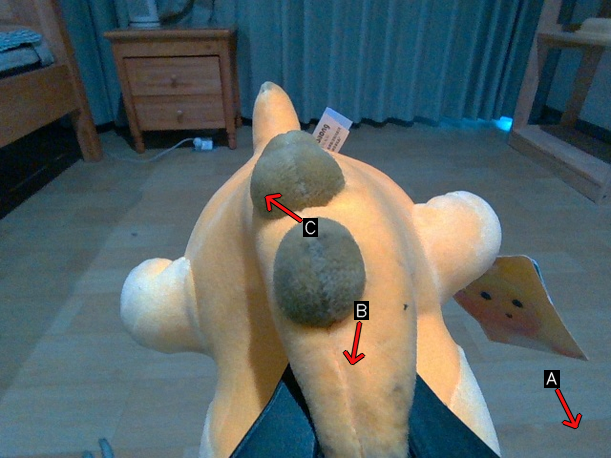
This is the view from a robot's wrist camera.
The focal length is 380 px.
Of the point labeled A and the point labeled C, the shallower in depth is the point labeled C.
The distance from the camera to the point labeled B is 64 millimeters.
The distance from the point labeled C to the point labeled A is 807 millimeters.
